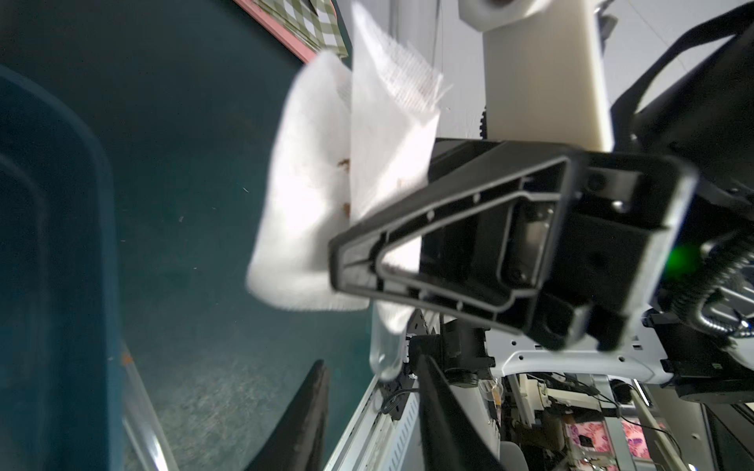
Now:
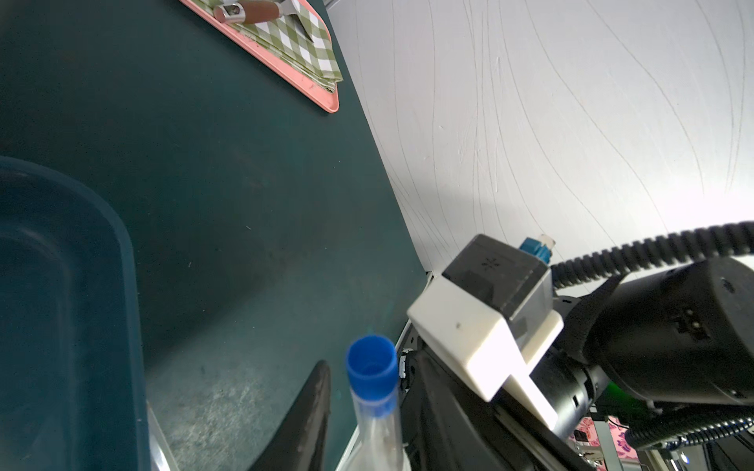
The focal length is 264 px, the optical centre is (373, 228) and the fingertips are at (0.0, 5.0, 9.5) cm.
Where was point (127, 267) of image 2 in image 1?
[102, 193]
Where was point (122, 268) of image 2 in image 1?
[97, 193]
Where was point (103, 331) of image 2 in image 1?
[76, 267]
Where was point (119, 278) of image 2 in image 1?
[93, 204]
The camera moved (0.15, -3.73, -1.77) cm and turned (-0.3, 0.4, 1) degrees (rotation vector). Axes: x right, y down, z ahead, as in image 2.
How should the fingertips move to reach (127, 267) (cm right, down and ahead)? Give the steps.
In image 1: (102, 193)
Lens distortion: small
Corrected for the turn = (102, 193) rotated by (0.3, -0.4, -1) degrees = (97, 196)
Disparity in y = 196 - 267 = -71 px
Pixels from centre = 196 - 228 = -32 px
Depth = (focal length · move down - pixels from centre · move ahead) / disparity = (264 · (-3.73) - (-32) · (-1.77)) / (-71) = (-984.72 - 56.64) / (-71) = -1041.36 / (-71) = 14.7 cm
Right of the camera = (x - centre x) · depth / focal length = (127 - 373) · 14.7 / 264 = -13.7 cm
Down from the camera = (y - centre y) · depth / focal length = (267 - 228) · 14.7 / 264 = 2.2 cm
From the fingertips = (right, down, depth) - fingertips = (-13.7, 2.2, 14.7) - (0.0, 5.0, 9.5) = (-13.7, -2.8, 5.2) cm
Is that point where the fingertips would close? no
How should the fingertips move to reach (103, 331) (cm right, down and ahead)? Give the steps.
In image 1: (76, 267)
Lens distortion: small
Corrected for the turn = (76, 267) rotated by (0.3, -0.4, -1) degrees = (73, 271)
Disparity in y = 271 - 331 = -60 px
Pixels from centre = 271 - 228 = 43 px
Depth = (focal length · move down - pixels from centre · move ahead) / disparity = (264 · (-3.73) - 43 · (-1.77)) / (-60) = (-984.72 - (-76.11)) / (-60) = -908.61 / (-60) = 15.1 cm
Right of the camera ≈ -15.5 cm
Down from the camera ≈ 5.6 cm
From the fingertips = (right, down, depth) - fingertips = (-15.5, 5.6, 15.1) - (0.0, 5.0, 9.5) = (-15.5, 0.6, 5.6) cm
Is that point where the fingertips would close? no
